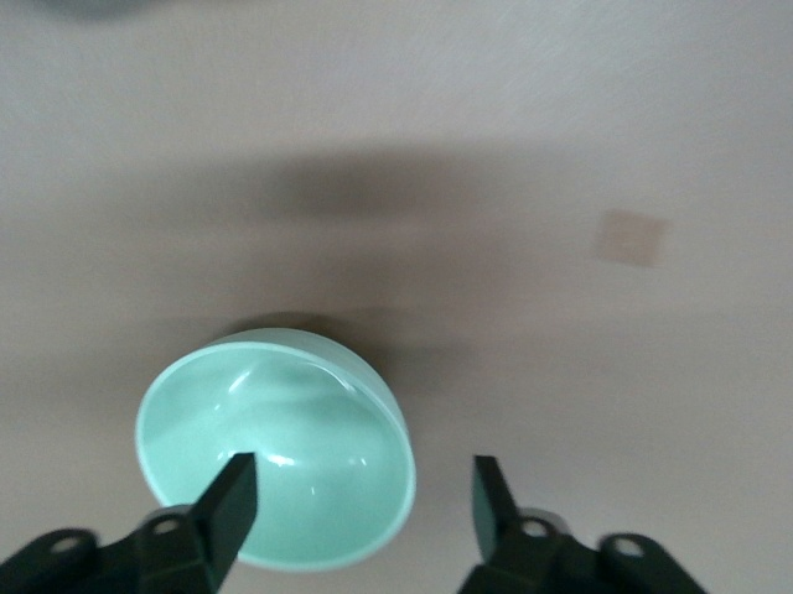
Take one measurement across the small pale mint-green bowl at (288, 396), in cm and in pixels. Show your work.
True size ~ 12.2 cm
Edge pixels: (170, 366), (399, 527)
Apparent size = sqrt((399 - 170)**2 + (527 - 366)**2) = 280 px
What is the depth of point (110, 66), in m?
0.207
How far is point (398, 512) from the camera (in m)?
0.210
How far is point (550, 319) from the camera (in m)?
0.232
